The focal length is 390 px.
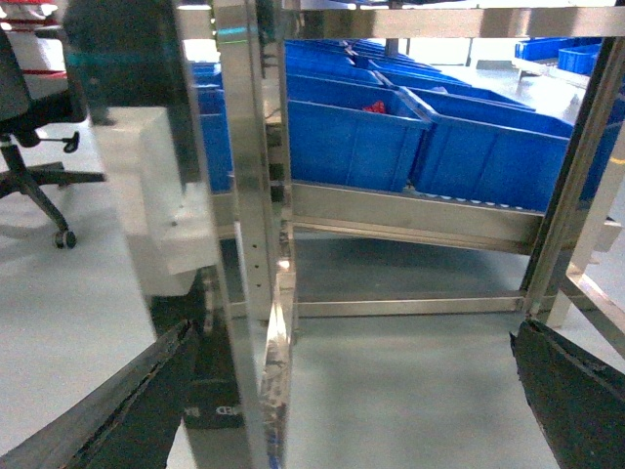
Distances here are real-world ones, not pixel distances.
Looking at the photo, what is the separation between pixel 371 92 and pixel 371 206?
0.395 metres

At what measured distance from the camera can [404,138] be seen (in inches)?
31.30

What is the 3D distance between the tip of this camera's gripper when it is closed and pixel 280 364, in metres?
0.501

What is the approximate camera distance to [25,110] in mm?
1071

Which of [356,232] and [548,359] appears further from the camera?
[356,232]

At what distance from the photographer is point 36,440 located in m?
0.064

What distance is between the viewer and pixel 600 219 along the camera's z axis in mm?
716

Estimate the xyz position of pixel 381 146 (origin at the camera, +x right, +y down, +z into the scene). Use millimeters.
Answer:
(129, -199, 803)

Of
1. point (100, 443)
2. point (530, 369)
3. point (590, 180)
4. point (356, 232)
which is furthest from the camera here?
point (356, 232)

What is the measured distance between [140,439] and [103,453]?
0.010 m

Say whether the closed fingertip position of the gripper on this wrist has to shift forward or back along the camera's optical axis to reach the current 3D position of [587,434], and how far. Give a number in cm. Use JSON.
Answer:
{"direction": "back", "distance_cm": 2.6}

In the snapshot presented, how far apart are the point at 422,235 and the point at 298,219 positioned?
0.919 feet

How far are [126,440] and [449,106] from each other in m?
1.179

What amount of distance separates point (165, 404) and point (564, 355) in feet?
0.280

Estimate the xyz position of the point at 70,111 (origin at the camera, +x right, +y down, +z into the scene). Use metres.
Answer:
(-0.787, -0.416, 1.233)

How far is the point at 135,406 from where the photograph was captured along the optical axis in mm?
74

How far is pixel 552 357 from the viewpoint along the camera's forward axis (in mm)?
83

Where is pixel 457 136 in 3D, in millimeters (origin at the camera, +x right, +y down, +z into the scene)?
(285, -219, 800)

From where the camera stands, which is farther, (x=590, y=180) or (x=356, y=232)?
(x=356, y=232)

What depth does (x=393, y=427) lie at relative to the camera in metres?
0.694

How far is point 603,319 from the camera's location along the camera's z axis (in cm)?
67.7

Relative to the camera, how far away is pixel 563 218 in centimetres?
76.8

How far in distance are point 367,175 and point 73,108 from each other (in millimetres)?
1016

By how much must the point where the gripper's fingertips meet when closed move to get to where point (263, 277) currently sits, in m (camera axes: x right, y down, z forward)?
(-0.126, 0.051, 0.721)

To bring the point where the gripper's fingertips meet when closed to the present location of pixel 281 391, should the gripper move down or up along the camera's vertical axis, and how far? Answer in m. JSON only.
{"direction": "down", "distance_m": 0.180}

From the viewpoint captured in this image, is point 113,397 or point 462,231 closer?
point 113,397

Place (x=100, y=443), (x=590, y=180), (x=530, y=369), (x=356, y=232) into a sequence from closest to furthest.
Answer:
(x=100, y=443)
(x=530, y=369)
(x=590, y=180)
(x=356, y=232)
